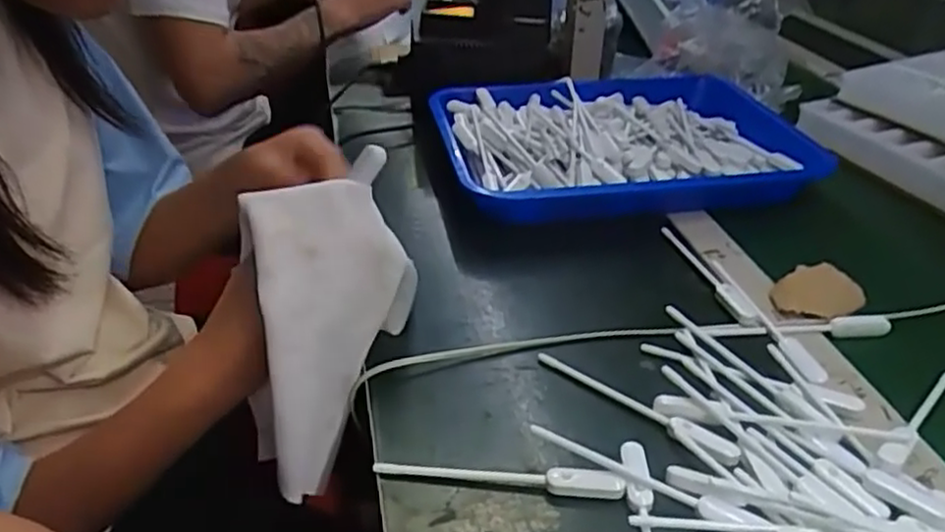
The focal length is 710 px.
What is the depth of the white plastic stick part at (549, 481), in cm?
40.5
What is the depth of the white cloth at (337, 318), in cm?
44.3
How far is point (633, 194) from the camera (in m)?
0.72
